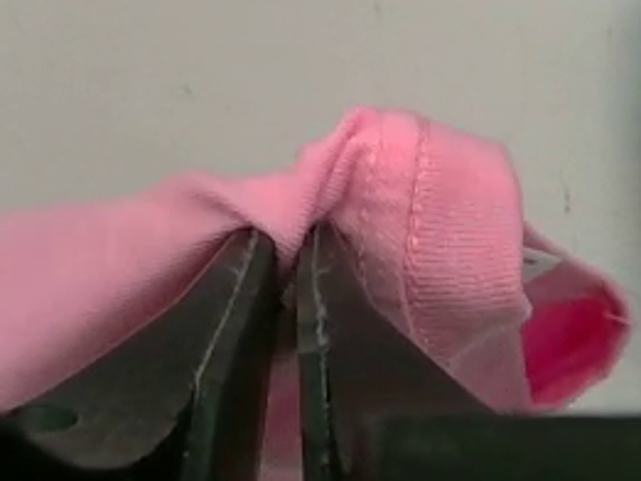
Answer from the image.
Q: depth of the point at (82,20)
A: about 846 mm
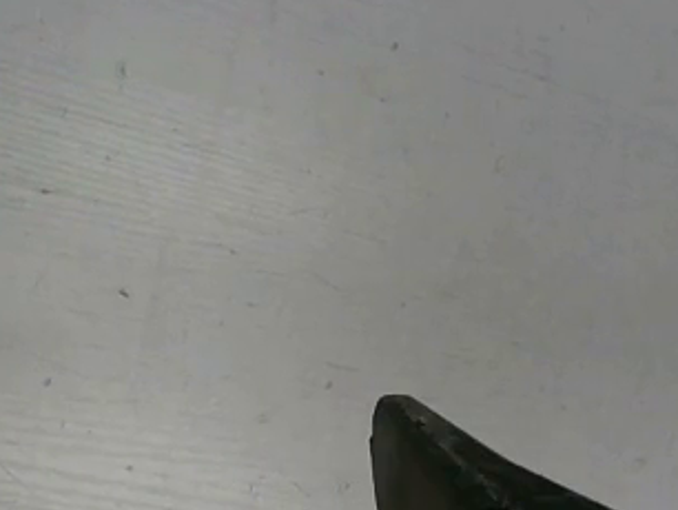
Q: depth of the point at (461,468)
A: about 108 mm
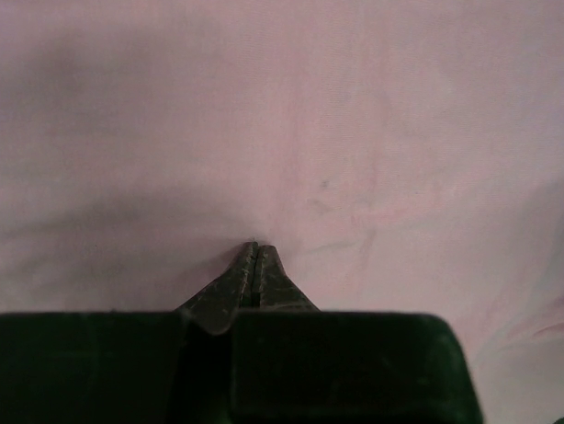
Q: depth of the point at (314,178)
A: about 147 mm
